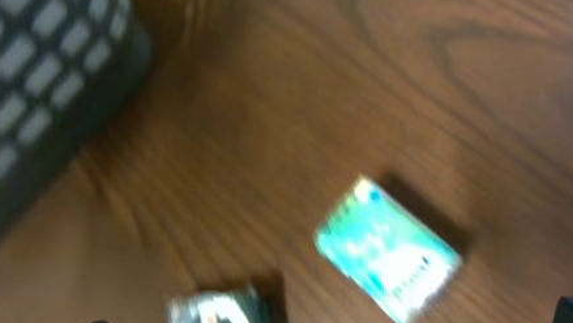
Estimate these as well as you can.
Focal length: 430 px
In the real world, the longest dimension of the mint packet at (380, 246) is about 7.4 centimeters.
By my estimate, the mint packet at (380, 246) is 23.7 centimeters from the camera.
The real-world width of the mint packet at (380, 246) is close to 4.9 centimeters.
